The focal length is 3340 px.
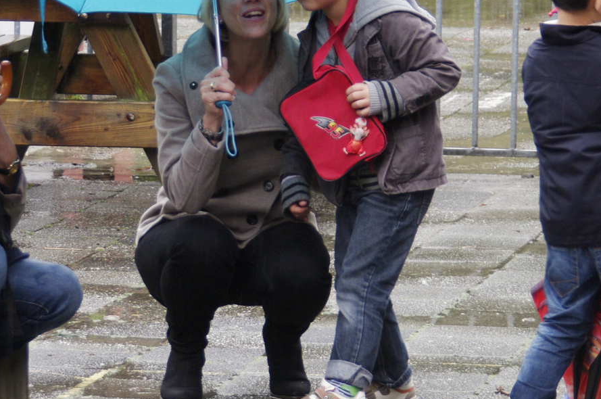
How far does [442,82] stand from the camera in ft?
29.1

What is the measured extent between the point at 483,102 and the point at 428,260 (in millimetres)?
7541

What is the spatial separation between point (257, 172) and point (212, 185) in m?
0.30

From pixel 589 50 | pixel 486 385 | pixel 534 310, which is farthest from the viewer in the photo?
pixel 534 310

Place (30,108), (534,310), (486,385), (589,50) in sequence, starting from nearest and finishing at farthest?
(589,50), (486,385), (534,310), (30,108)

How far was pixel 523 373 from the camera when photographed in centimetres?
855

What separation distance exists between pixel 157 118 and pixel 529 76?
1.51 m

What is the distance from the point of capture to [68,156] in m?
17.8

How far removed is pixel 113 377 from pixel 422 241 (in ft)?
12.6

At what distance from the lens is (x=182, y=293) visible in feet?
30.9

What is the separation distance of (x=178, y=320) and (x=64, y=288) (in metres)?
0.49

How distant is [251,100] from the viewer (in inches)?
370

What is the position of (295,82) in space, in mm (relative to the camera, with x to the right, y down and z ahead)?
(-15, -333, 9485)

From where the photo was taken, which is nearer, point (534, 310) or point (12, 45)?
point (534, 310)

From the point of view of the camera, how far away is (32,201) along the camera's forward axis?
15622mm

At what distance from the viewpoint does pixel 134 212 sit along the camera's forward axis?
15.1 meters

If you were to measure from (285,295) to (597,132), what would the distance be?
1499mm

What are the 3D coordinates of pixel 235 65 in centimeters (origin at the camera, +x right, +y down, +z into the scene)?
(-18, -38, 945)

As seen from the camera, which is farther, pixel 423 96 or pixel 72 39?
pixel 72 39

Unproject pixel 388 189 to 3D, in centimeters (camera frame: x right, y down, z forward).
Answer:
(23, -3, 892)

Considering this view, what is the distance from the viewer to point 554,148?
27.1ft

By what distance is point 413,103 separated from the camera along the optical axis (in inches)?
346

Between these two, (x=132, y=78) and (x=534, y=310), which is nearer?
(x=534, y=310)
